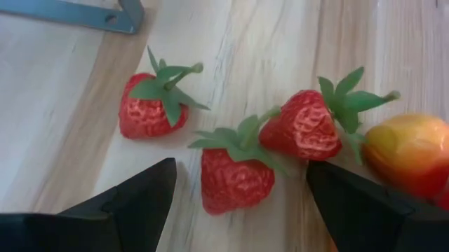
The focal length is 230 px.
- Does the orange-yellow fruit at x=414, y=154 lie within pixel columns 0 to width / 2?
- No.
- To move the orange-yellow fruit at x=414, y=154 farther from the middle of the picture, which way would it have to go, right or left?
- Right.
